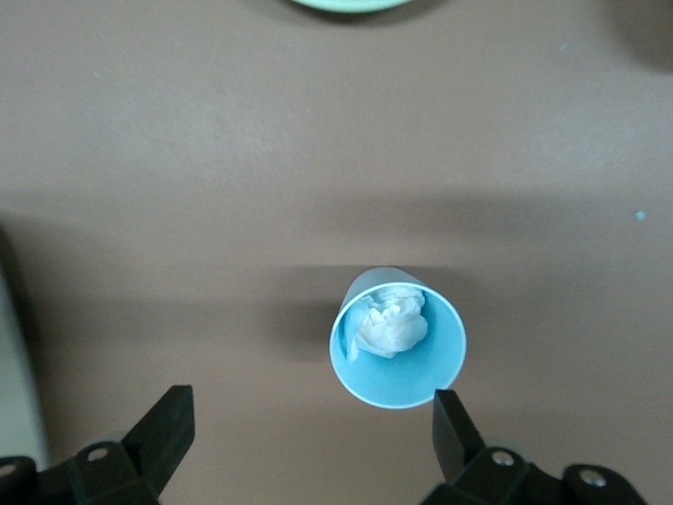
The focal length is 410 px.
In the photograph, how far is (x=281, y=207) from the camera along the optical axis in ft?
0.958

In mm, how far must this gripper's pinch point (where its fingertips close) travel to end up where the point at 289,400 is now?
170

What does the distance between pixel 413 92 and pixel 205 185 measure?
15.8 cm

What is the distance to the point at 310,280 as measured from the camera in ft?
0.996

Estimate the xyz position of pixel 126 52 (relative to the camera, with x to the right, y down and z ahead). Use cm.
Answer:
(-14.2, -13.7, 27.0)

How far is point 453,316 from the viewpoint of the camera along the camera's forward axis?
237 millimetres

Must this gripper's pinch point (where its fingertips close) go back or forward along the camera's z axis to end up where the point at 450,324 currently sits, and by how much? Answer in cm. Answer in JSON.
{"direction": "forward", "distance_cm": 8.5}

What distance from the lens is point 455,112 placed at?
279mm

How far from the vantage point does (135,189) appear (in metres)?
0.289

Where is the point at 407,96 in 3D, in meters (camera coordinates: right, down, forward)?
(0.046, -0.109, 0.277)

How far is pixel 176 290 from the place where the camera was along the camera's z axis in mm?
304

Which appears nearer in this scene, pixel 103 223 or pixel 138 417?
pixel 103 223

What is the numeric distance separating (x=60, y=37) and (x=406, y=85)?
232 mm

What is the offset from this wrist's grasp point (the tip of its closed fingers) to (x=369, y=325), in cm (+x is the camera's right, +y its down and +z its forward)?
(3.0, -1.6, 11.1)

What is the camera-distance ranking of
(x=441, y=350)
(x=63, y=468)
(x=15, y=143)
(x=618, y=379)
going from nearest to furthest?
(x=63, y=468), (x=441, y=350), (x=15, y=143), (x=618, y=379)

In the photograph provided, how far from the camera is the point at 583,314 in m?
0.309

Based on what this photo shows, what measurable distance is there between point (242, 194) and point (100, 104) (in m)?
0.113

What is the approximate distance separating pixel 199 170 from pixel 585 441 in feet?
1.215

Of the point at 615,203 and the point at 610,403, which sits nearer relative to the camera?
the point at 615,203

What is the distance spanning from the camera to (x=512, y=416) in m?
0.327

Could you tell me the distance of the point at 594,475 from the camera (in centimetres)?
9.6

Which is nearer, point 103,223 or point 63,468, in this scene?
point 63,468

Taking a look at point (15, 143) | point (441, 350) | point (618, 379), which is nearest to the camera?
point (441, 350)

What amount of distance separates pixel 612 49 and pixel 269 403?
35.3 centimetres

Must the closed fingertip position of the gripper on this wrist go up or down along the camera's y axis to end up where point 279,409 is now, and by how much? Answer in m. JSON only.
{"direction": "down", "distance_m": 0.060}

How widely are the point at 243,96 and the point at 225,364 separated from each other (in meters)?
0.199

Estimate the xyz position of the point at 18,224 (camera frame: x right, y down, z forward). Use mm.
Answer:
(-234, -24, 294)
